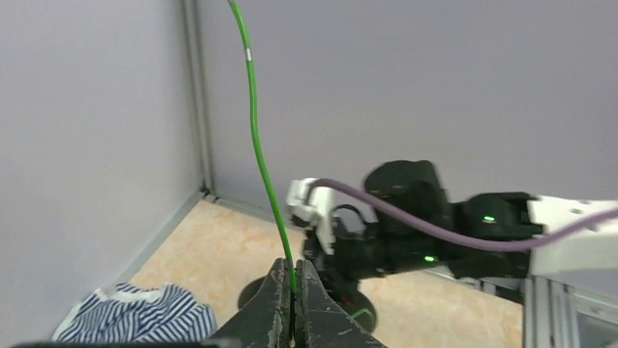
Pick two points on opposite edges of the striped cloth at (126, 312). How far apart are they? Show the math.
Real size ≈ 24.7 cm
Edges: (69, 314), (211, 311)
Apparent size = √((211 − 69)² + (314 − 311)²) = 142 px
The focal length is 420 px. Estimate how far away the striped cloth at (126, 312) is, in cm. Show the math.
Depth = focal length × real size / apparent size = 420 × 24.7 / 142 = 73.1 cm
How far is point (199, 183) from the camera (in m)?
1.01
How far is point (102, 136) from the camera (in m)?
0.68
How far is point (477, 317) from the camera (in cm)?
77.4
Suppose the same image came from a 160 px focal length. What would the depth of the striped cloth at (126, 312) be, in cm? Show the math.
Depth = focal length × real size / apparent size = 160 × 24.7 / 142 = 27.8 cm
